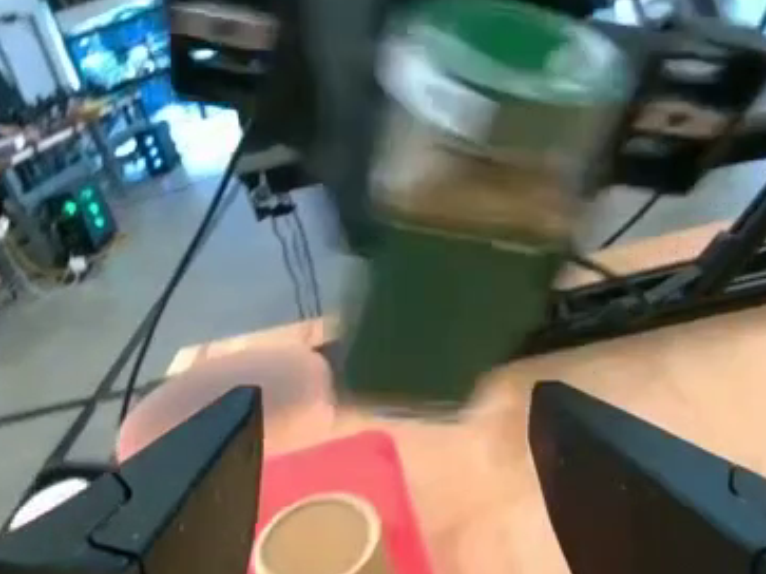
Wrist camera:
Lining up the fingers on the tan-lidded jar located at 319,553 means moving them 0.6 in to the left and 6.1 in down.
For the fingertips to be even with the tan-lidded jar located at 319,553, the arm must advance 5.5 in.
